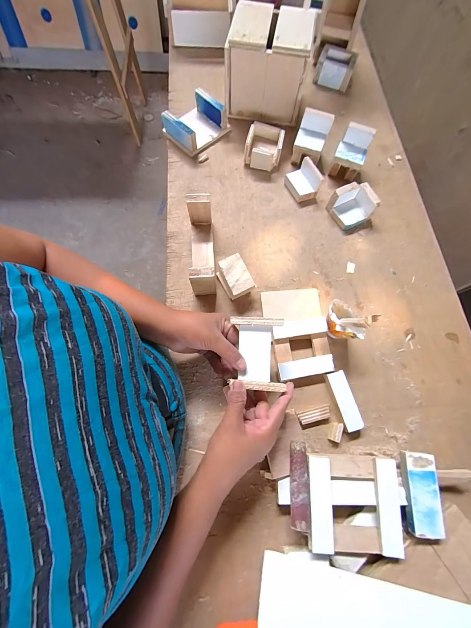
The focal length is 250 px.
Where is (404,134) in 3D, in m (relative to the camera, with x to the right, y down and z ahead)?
(0.490, -0.521, 0.738)

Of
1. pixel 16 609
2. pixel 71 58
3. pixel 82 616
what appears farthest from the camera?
pixel 71 58

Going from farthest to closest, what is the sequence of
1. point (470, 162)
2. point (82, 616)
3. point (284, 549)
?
point (470, 162), point (284, 549), point (82, 616)

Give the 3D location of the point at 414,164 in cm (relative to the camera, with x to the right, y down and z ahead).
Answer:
(51.0, -42.7, 72.4)

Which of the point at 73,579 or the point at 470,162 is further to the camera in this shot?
the point at 470,162

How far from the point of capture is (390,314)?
1.472 ft

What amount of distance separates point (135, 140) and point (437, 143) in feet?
5.219

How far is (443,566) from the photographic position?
31.5 centimetres

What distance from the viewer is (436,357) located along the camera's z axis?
1.393 feet

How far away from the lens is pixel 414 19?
2.357 ft

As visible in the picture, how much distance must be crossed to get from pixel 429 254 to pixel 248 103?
0.497m

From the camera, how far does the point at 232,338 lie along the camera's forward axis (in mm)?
366

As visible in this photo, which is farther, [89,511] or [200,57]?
[200,57]

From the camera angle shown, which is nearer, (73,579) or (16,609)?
(16,609)

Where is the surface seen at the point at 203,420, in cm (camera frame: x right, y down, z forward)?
(-4.9, 16.4, 39.2)

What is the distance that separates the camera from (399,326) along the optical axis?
1.454 feet

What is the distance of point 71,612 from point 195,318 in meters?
0.263

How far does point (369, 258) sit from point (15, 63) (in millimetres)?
2488

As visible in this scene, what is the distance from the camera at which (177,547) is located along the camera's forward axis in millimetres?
259

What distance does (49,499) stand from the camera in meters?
0.155

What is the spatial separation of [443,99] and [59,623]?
106.3 centimetres

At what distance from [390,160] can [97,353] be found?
680mm

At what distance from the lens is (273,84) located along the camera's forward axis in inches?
20.21
